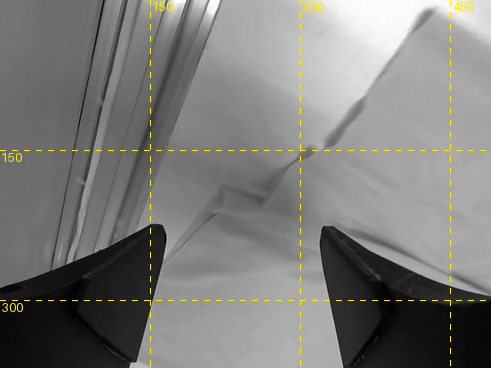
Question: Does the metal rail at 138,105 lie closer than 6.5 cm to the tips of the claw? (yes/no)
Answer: No.

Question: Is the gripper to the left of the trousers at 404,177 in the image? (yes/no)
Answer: Yes.

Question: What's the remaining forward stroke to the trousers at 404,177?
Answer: Around 4.8 cm.

